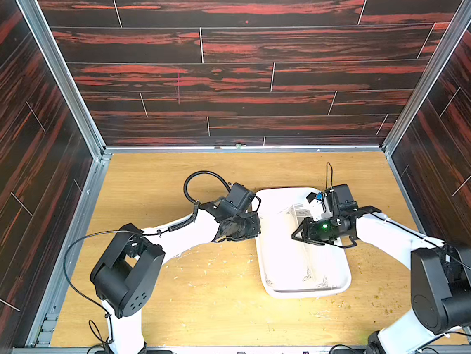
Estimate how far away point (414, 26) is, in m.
0.876
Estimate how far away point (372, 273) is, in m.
0.908
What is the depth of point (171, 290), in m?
0.881
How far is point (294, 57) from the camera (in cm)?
93.6
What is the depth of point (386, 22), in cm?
86.4
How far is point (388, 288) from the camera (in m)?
0.880
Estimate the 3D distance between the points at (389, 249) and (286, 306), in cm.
38.1
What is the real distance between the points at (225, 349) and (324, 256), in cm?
36.5
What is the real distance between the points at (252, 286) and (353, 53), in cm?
77.0
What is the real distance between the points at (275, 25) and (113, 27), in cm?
46.0
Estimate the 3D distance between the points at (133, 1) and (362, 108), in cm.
82.9
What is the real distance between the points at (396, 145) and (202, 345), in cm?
102.9
